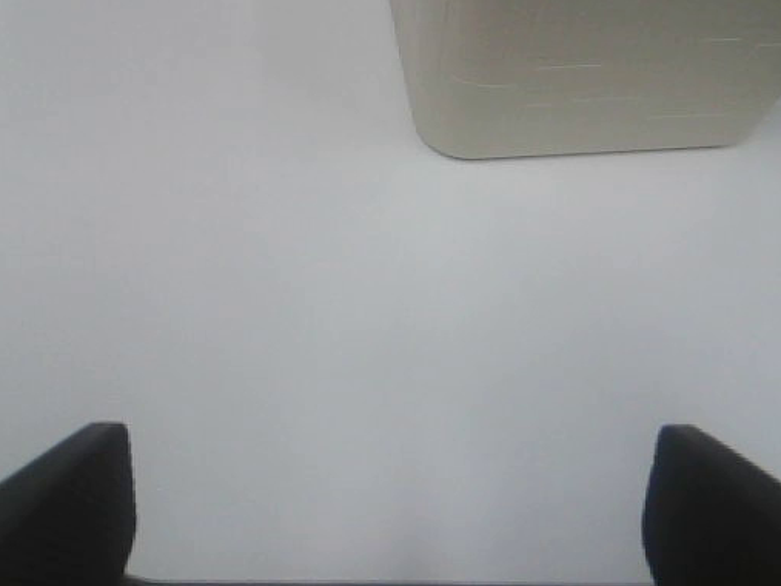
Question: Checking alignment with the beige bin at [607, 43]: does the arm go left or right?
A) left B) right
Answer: B

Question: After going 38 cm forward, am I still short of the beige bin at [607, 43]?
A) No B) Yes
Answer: A

